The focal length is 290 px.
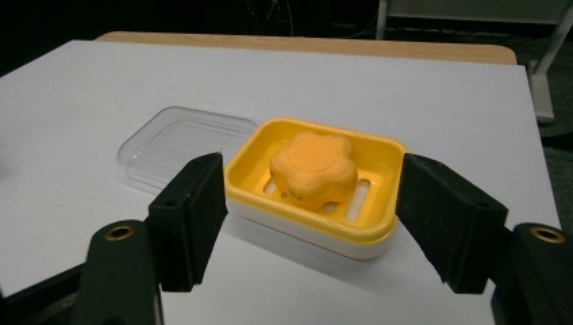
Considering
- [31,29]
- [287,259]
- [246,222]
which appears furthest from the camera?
[31,29]

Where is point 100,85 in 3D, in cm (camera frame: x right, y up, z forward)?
(-27.8, 11.6, 43.9)

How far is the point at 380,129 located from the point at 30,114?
0.47 meters

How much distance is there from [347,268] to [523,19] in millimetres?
1600

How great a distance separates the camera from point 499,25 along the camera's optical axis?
1.55m

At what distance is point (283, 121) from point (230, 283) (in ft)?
0.45

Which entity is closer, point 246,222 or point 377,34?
point 246,222

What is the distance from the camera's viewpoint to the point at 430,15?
1378 millimetres

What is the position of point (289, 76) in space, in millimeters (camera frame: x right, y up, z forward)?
(6, 113, 382)

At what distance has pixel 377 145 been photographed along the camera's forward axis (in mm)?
228

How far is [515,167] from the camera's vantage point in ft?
0.78

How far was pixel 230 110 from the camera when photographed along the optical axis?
13.66 inches

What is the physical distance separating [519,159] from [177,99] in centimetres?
37.1

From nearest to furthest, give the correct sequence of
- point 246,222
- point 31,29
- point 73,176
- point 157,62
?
point 246,222 < point 73,176 < point 157,62 < point 31,29

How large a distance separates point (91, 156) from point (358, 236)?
0.30 metres

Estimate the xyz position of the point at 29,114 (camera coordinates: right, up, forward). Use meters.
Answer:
(-0.357, 0.068, 0.406)

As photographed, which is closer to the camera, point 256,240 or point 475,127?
point 256,240

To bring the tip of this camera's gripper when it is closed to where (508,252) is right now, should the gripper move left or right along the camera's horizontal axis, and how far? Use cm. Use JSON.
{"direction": "right", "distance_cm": 4.3}

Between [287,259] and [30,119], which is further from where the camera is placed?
[30,119]

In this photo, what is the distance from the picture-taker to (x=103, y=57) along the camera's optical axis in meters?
0.51

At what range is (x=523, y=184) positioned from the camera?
0.22 metres

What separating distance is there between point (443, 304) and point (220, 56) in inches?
16.54

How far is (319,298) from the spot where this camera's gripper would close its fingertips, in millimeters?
108

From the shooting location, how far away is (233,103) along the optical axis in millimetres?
355

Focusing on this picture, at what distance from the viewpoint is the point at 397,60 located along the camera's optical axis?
0.38 metres

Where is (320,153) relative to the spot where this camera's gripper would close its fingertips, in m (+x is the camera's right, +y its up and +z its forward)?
(0.017, 0.015, 0.098)

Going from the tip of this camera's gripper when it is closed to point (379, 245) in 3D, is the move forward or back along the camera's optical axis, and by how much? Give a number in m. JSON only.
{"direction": "forward", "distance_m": 0.067}
